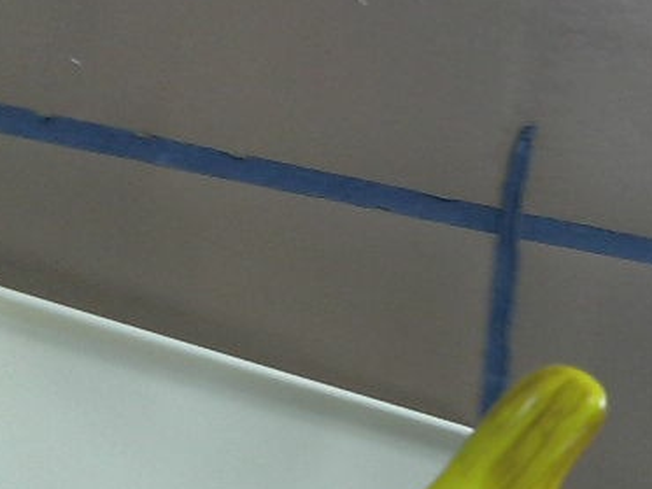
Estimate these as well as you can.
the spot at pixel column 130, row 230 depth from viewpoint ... 28.2 cm
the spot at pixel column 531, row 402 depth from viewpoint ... 17.4 cm
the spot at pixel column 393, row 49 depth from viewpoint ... 30.2 cm
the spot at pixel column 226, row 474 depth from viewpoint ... 27.3 cm
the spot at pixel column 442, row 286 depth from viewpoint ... 29.3 cm
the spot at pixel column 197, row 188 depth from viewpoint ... 28.7 cm
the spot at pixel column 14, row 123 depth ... 28.2 cm
